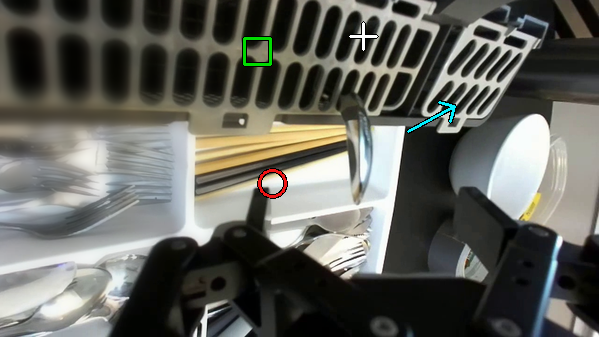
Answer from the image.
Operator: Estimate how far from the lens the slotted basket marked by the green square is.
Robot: 5.7 inches
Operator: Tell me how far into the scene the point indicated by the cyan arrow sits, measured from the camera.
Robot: 9.7 inches
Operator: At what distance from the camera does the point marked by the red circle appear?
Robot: 13.3 inches
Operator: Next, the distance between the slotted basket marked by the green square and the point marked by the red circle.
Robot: 8.0 inches
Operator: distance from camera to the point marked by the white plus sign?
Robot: 6.9 inches
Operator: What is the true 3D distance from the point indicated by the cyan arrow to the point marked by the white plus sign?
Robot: 4.3 inches
